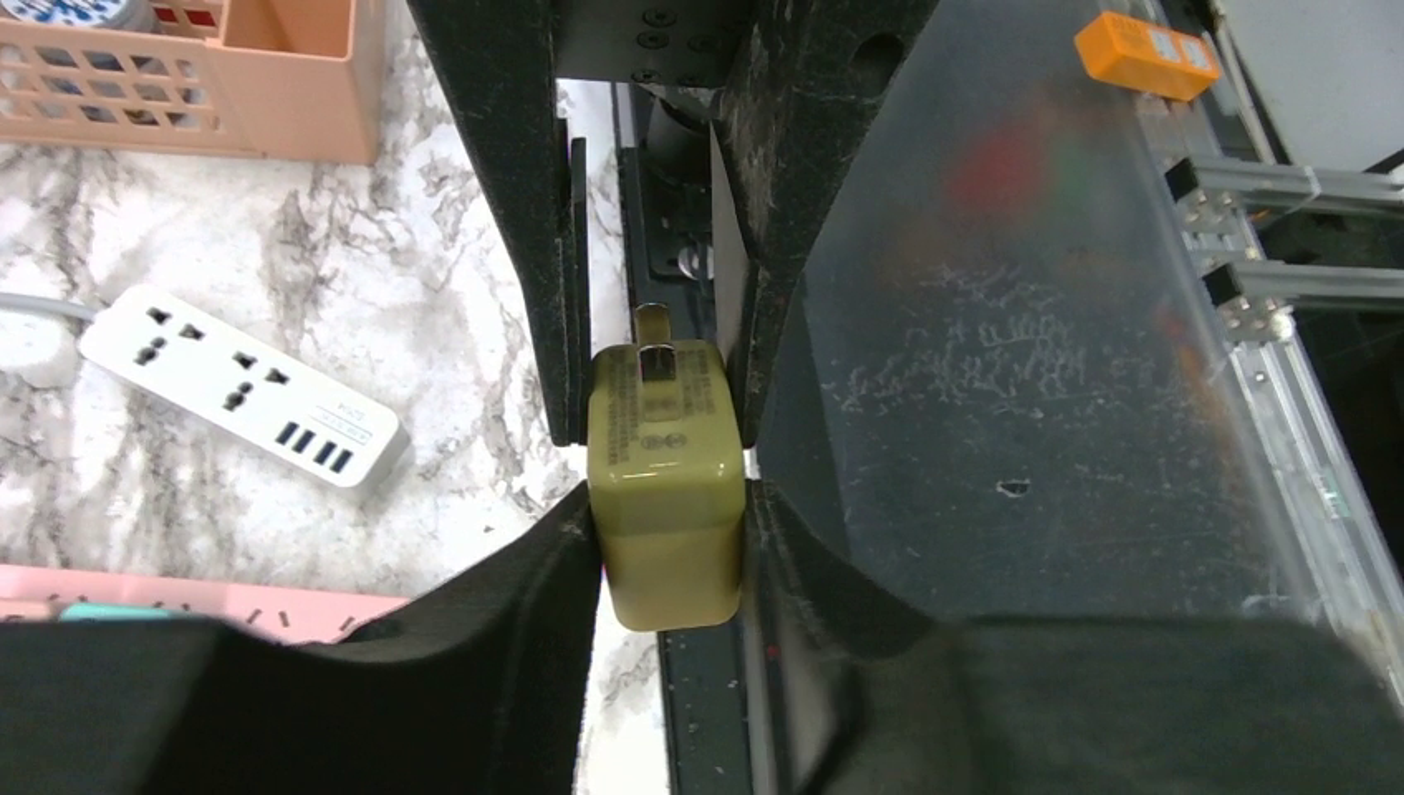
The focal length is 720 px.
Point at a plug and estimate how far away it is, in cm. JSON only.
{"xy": [666, 481], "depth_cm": 12.0}
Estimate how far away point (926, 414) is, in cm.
50.7
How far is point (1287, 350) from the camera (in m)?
0.618
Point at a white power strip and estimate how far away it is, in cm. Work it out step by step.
Position in the image: (239, 385)
Edge pixels: (100, 313), (387, 461)
Apparent size = sqrt((387 - 100)^2 + (461 - 313)^2) = 323 px
Real size ≈ 16.4 cm
Depth = focal length * real size / apparent size = 720 * 16.4 / 323 = 36.6 cm
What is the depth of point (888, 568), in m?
0.458
